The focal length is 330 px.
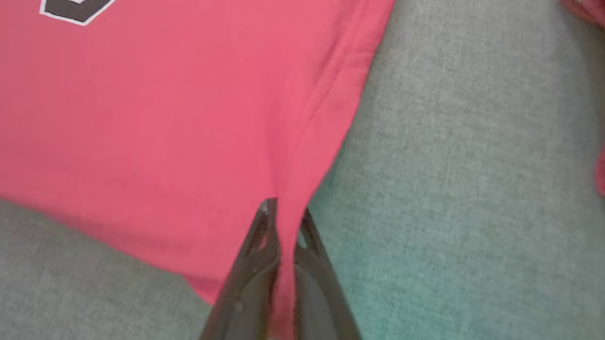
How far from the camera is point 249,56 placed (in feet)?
0.513

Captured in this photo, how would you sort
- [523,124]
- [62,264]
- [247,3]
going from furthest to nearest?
1. [247,3]
2. [523,124]
3. [62,264]

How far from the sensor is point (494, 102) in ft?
0.506

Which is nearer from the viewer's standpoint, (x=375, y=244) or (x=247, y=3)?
(x=375, y=244)

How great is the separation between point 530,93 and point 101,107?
0.651 feet

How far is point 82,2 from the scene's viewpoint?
171 mm

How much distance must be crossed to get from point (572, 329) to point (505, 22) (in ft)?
0.473

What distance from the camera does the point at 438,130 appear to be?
0.148 m

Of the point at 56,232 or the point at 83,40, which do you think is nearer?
the point at 56,232

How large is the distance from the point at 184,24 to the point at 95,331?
0.148 metres

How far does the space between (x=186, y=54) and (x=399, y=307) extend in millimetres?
147

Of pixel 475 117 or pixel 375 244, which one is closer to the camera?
pixel 375 244

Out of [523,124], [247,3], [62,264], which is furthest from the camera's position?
[247,3]

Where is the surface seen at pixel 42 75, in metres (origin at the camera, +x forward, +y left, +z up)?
(0.152, 0.129, 0.047)

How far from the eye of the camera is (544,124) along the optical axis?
0.150m

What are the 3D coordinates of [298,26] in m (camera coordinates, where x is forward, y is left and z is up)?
(0.161, 0.002, 0.069)

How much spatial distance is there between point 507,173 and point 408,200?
0.142ft

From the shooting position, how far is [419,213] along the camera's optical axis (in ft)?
0.442

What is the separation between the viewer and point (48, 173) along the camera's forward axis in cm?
13.4

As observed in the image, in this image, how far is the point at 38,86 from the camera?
0.149m

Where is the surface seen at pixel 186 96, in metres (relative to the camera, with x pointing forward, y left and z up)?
(0.149, 0.054, 0.034)

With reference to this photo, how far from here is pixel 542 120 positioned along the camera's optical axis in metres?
0.151

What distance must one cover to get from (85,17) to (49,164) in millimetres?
85
